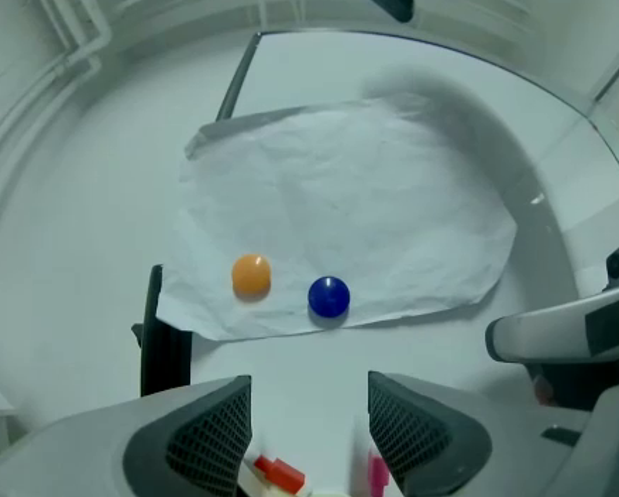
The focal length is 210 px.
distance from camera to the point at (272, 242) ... 0.164 metres
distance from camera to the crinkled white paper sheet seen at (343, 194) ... 0.173 metres
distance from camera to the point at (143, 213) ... 0.201 metres
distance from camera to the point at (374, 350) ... 0.135 metres
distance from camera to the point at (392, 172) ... 0.175 metres
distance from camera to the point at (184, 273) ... 0.150 metres
